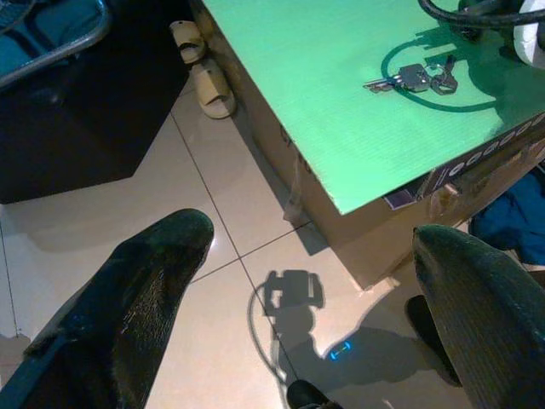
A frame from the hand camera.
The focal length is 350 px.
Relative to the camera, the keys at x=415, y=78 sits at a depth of 11.1in.
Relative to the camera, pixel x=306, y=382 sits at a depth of 27.6in.
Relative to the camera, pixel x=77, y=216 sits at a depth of 34.7in.
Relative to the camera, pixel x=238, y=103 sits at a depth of 38.2in.
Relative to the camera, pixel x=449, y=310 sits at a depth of 3.2in.
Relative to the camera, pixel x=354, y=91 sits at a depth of 11.2in.
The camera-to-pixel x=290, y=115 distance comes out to 11.0in.
